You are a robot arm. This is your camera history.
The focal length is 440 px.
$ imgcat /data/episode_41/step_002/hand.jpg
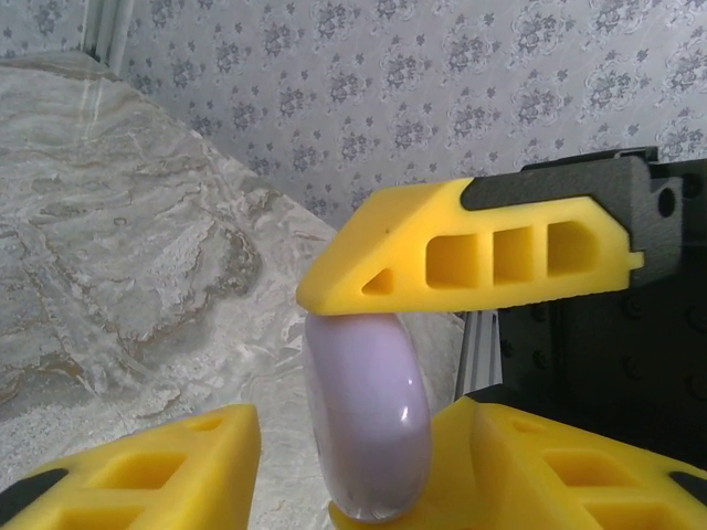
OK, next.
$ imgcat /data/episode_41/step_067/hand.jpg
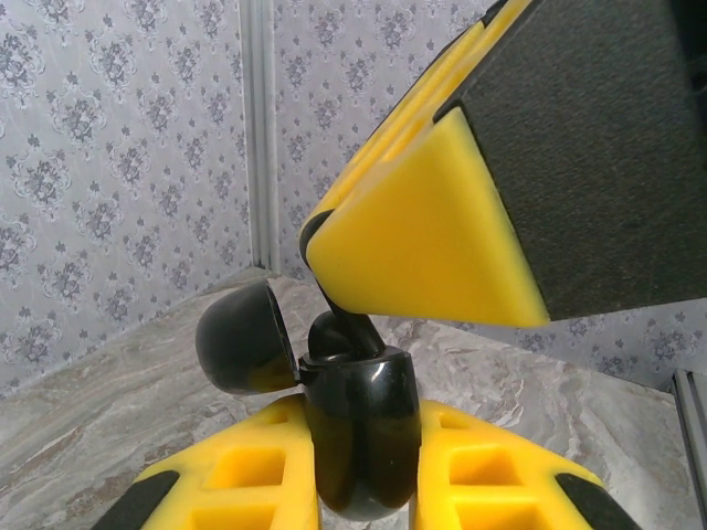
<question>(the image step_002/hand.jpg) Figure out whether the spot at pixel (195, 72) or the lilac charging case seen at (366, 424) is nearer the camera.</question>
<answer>I'd say the lilac charging case seen at (366, 424).</answer>
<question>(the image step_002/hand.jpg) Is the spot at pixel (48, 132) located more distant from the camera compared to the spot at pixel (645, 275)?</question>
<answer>yes</answer>
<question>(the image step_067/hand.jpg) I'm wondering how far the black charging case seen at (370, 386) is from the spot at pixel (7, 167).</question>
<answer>About 22.5 inches, straight-line.</answer>
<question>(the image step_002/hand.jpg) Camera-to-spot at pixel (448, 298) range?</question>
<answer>It's roughly 3.3 inches from the lens.</answer>
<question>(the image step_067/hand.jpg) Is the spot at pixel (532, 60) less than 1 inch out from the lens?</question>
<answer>no</answer>
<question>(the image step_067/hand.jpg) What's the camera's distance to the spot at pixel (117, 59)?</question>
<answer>That's 21.7 inches.</answer>
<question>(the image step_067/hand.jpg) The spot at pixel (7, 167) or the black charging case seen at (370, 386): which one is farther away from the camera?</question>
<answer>The farther one is the spot at pixel (7, 167).</answer>
